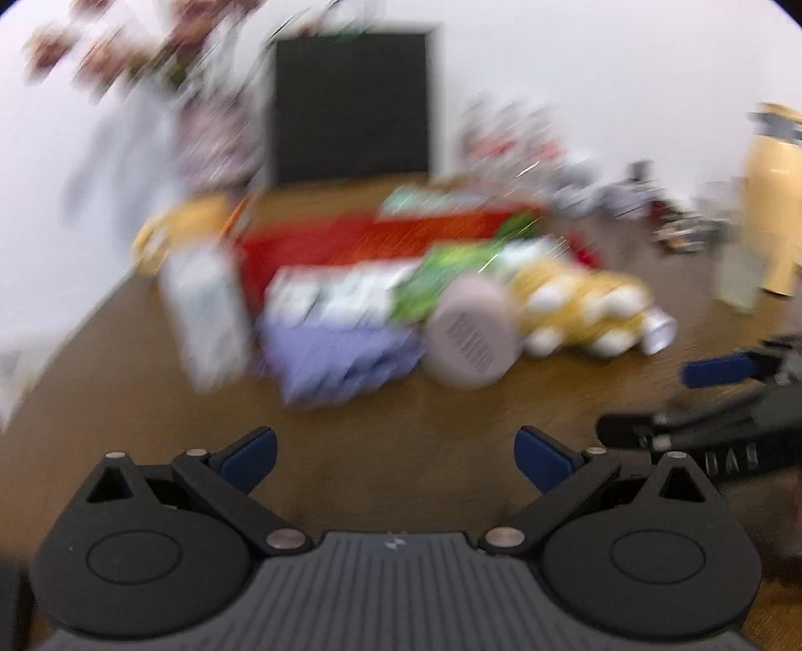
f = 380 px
To line the green bottle at (426, 286) up vertically with the yellow mug in the picture, must the green bottle at (426, 286) slide to the left? yes
Suppose a detector swapped the horizontal pixel positions of the pink cylinder at (471, 346) and the purple cloth pouch, with x growing rightward. Would the x-value it gives the pink cylinder at (471, 346) be too large or too small? too small
If the yellow mug were knocked directly away from the yellow plush toy, would it slide toward the left or right edge of the picture? left
Which vertical line of a 3x3 composition grid lies farther from the yellow plush toy: right or left? left
Which of the pink cylinder at (471, 346) or the yellow mug survives longer if the picture is cropped upward from its bottom? the yellow mug
